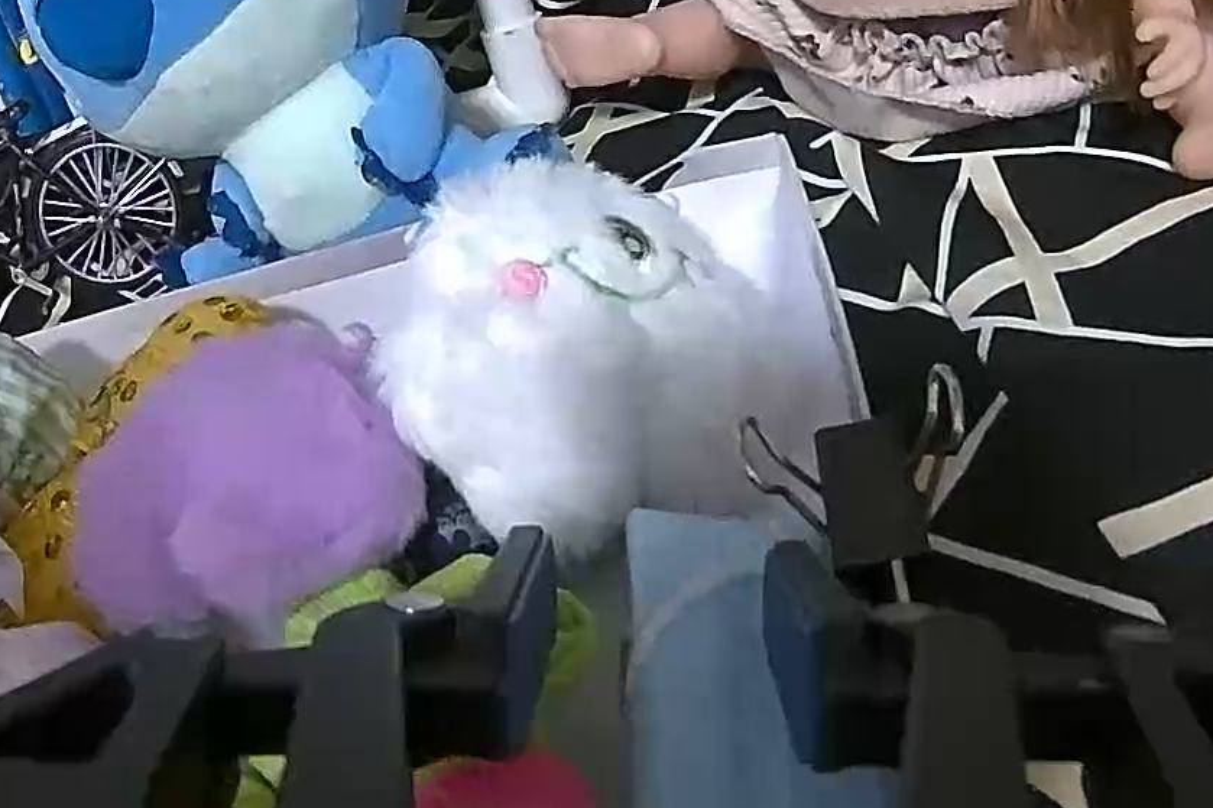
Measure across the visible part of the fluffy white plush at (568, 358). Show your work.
Actual size ≈ 6.6 cm
Opposite edges: (410, 306), (742, 416)
Size in pixels = √((742 − 410)² + (416 − 306)²) = 350 px
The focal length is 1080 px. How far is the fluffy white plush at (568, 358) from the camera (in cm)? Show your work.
Distance from the camera = focal length × actual size / size in pixels = 1080 × 6.6 / 350 = 20.4 cm
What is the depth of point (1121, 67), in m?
0.296
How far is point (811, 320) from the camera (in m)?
0.237
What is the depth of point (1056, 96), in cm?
30.9
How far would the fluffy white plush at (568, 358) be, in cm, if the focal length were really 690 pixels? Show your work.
Distance from the camera = focal length × actual size / size in pixels = 690 × 6.6 / 350 = 13.0 cm
